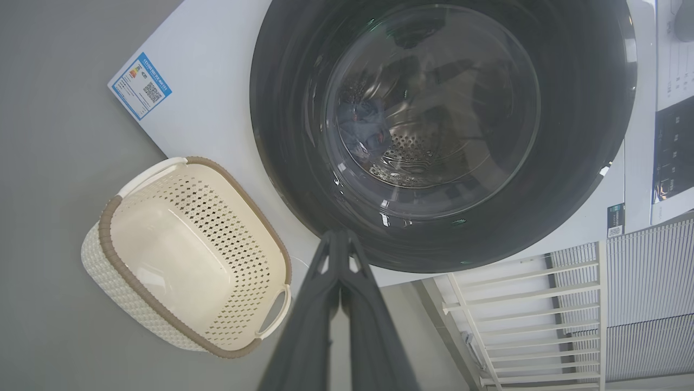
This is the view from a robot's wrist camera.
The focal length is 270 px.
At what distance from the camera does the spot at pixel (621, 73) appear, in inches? Roughly 10.0 in
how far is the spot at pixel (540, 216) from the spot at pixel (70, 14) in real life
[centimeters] Roughly 83.0 cm
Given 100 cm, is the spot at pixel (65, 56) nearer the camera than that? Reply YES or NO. YES
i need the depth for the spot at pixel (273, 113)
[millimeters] Roughly 355 mm
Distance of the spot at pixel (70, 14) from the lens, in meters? Roughly 0.428 m
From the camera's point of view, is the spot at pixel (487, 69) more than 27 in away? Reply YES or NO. NO
